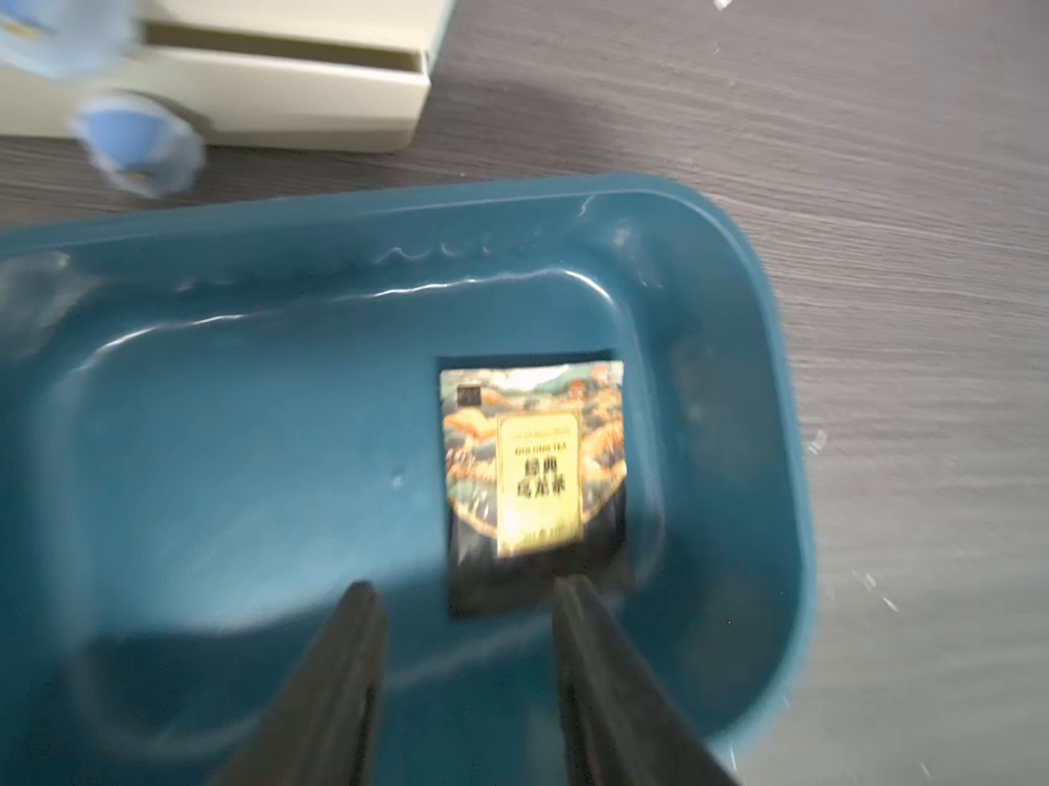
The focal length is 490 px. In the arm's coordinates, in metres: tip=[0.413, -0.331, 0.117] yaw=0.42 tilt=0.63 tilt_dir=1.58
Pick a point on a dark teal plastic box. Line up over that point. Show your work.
Dark teal plastic box: pixel (731, 482)
Spot straight below the gripper: (387, 509)
Offset right in the image ~ 0.121 m
Offset up in the image ~ 0.009 m
Image right, in the arm's axes = (cos(yaw), sin(yaw)) = (cos(0.42), sin(0.42)) = (0.913, 0.408)
Image up, in the arm's axes = (-sin(yaw), cos(yaw)) = (-0.408, 0.913)
Move = offset right * image right + offset up * image up = 0.121 * (0.913, 0.408) + 0.009 * (-0.408, 0.913) = (0.107, 0.058) m
Target = tip + move = (0.413, -0.331) + (0.107, 0.058) = (0.520, -0.273) m
Length of the move = sqrt(0.107**2 + 0.058**2) = 0.122 m
Lined up already (within 0.02 m)? 0.122 >= 0.02, so no
